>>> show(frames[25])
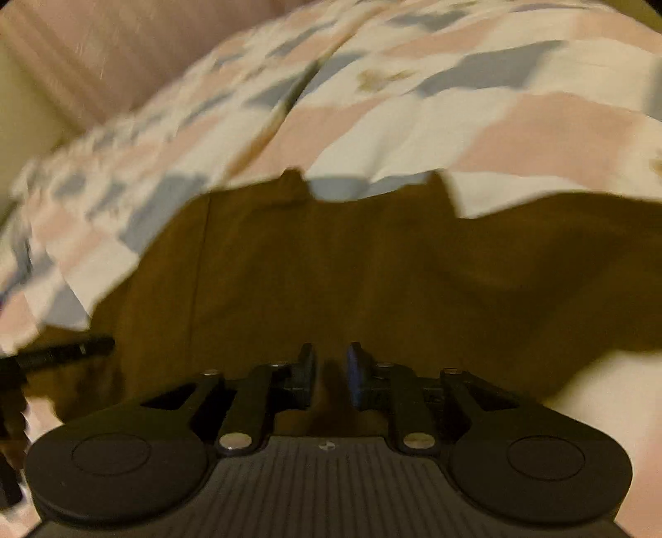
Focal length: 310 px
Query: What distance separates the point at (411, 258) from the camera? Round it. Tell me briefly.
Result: 7in from the camera.
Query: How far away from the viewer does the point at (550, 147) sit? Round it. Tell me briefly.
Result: It's roughly 7in from the lens.
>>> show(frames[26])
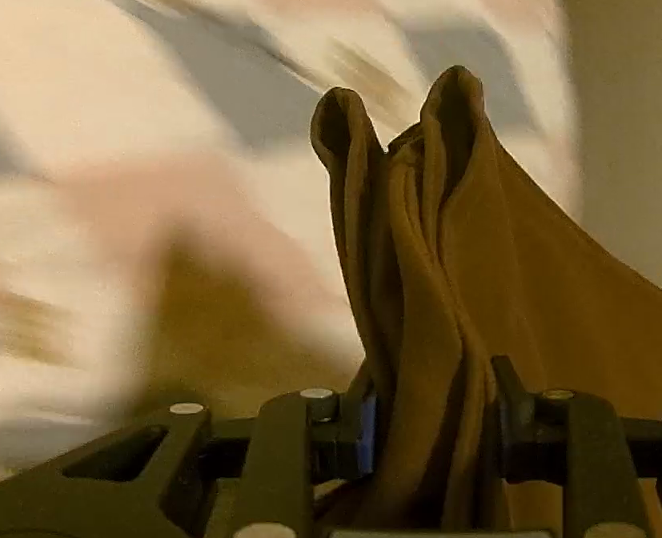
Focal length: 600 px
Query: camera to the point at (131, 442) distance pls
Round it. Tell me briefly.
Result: Its depth is about 4in.
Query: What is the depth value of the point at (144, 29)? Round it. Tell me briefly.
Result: It's about 13in away.
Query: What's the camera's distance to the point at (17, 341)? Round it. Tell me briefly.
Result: About 10in.
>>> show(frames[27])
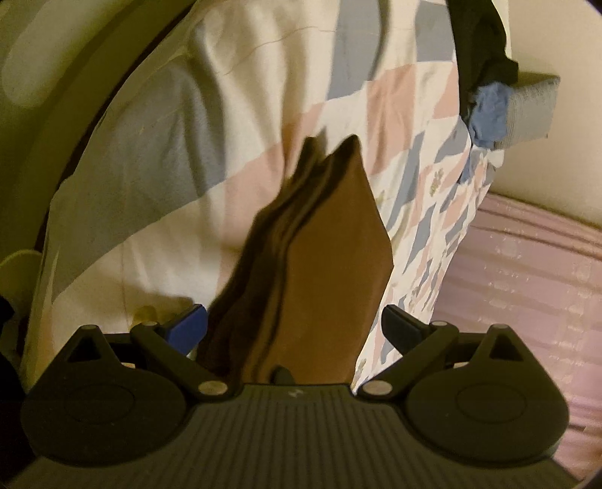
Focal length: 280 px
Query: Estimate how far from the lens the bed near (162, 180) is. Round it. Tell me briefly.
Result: Its depth is about 5in.
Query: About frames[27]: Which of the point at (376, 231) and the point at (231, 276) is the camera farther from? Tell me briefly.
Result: The point at (376, 231) is deeper.
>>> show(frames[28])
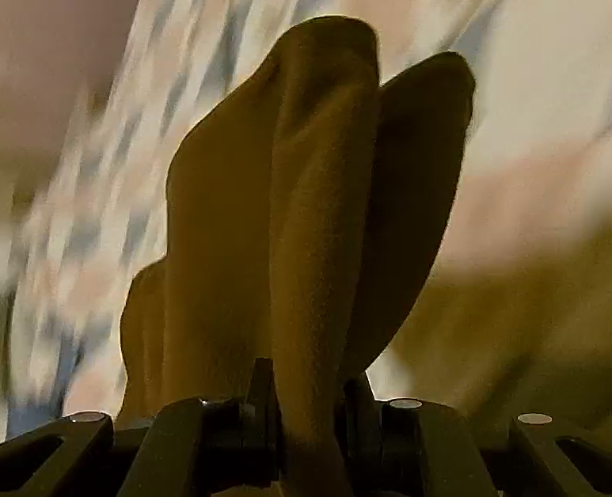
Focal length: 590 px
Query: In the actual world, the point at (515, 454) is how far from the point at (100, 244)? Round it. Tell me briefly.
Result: They're about 51in apart.
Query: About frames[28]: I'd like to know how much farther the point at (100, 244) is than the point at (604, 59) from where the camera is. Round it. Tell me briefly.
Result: Close to 39in.
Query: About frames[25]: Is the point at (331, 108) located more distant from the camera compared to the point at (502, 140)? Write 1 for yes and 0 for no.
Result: 1
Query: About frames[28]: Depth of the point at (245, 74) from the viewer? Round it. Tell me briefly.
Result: Depth: 30in.
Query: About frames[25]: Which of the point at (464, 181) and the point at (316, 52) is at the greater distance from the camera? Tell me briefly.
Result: My answer is the point at (316, 52).
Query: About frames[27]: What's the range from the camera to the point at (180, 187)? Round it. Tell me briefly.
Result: Roughly 5in from the viewpoint.
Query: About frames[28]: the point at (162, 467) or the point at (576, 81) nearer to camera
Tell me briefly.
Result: The point at (162, 467) is closest.
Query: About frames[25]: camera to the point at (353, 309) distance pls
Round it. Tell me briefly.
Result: It's roughly 7in from the lens.
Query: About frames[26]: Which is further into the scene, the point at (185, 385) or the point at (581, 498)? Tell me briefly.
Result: It would be the point at (185, 385).
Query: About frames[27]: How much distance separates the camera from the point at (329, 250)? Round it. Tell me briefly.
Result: The camera is 8in from the point at (329, 250).
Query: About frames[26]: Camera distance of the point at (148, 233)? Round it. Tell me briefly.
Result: It's about 13in away.
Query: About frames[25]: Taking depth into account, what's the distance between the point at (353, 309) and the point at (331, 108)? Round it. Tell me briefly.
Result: I get 10in.
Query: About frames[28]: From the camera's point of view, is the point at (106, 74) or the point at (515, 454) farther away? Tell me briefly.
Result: The point at (106, 74) is the farther one.
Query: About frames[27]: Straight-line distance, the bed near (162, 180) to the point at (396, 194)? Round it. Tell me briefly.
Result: Estimated: 14in.
